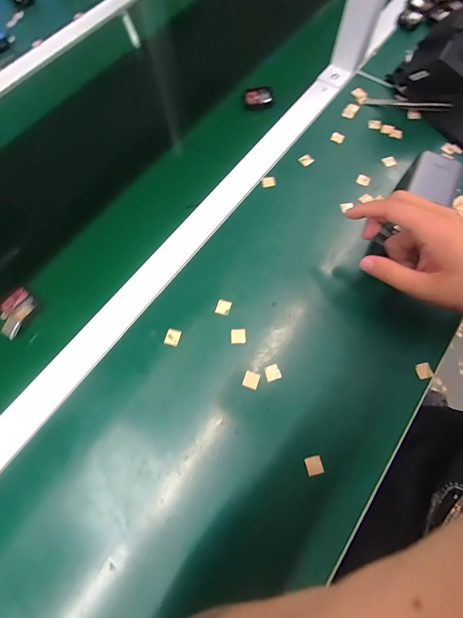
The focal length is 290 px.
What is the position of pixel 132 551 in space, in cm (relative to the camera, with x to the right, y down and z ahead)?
(-9.0, 22.2, 26.3)

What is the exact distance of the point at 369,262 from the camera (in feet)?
0.91

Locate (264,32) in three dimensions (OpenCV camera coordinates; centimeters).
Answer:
(12.6, -106.5, 110.8)

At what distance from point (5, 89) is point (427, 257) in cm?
70.1

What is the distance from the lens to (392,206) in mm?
261

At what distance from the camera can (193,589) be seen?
258 mm

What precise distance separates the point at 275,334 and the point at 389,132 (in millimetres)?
354

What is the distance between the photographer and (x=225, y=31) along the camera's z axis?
1.14 meters

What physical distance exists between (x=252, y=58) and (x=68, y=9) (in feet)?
3.02

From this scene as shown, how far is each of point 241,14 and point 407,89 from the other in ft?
3.33

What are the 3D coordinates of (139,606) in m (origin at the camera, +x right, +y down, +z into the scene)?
(-0.076, 0.246, 0.238)

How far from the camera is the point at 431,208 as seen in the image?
0.25m

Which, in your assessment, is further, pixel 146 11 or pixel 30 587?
pixel 146 11

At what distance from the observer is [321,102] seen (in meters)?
0.46

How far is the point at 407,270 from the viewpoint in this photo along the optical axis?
0.26 m

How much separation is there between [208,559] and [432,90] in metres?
0.64

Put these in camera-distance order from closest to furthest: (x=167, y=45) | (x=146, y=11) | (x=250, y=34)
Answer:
(x=146, y=11), (x=167, y=45), (x=250, y=34)

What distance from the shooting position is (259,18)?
3.499 feet

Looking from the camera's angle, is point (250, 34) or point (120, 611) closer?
point (120, 611)

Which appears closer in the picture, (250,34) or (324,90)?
(324,90)

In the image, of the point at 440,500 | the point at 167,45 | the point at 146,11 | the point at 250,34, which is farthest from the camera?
the point at 250,34

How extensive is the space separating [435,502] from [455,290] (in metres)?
0.18

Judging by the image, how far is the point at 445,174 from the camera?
0.34 m
